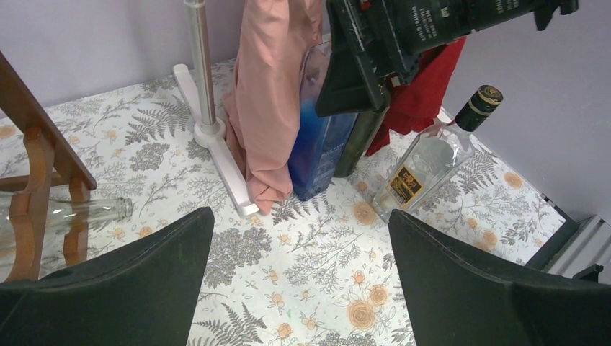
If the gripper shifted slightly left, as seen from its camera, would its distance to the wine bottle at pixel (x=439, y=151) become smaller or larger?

larger

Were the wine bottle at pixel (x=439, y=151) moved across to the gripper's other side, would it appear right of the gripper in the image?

no

